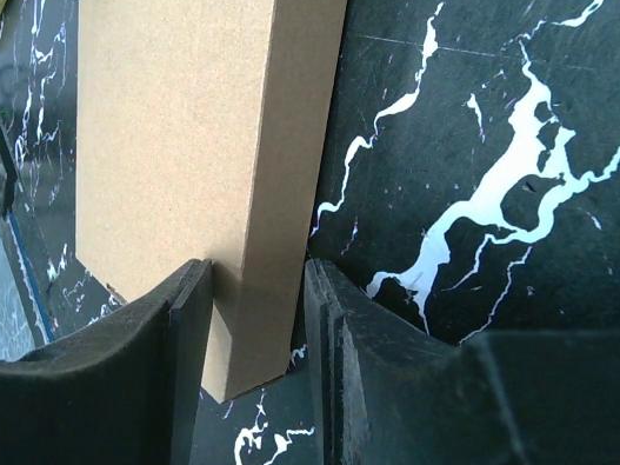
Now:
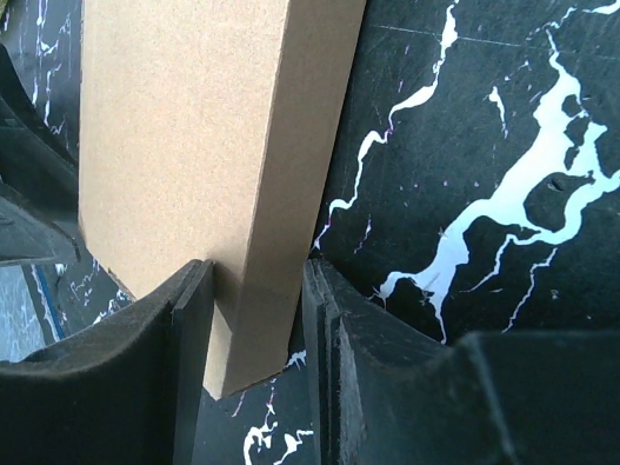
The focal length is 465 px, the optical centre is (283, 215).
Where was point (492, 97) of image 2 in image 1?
[470, 103]
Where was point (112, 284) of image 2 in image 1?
[103, 289]
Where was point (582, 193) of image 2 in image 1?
[554, 194]
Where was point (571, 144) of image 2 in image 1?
[543, 147]
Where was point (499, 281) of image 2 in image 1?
[478, 279]
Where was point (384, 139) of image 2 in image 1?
[369, 144]
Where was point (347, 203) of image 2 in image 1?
[335, 205]
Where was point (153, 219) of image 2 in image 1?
[146, 222]
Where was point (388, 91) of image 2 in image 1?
[373, 98]
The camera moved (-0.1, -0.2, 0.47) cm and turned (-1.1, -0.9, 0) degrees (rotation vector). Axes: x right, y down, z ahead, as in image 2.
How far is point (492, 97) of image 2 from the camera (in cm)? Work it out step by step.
Same point in image 1: (470, 103)
Lens distortion: small
Without the rotation = (470, 103) rotated by (1.1, 0.9, 0) degrees = (479, 93)
Shift in x = 479 − 492 = -13 px
Pixels from centre = 479 − 283 = 196 px
Depth = (focal length × move right − pixels from centre × move ahead) / shift = (465 × (-0.1) − 196 × 0.47) / (-13) = (-46.5 − 92.12) / (-13) = -138.62 / (-13) = 10.7 cm
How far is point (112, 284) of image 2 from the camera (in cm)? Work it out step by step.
Same point in image 1: (103, 289)
Lens distortion: small
Without the rotation = (103, 289) rotated by (1.1, 0.9, 0) degrees = (112, 279)
Shift in y = 279 − 284 = -5 px, too small to triangulate
Depth by eye ≈ 29.9 cm
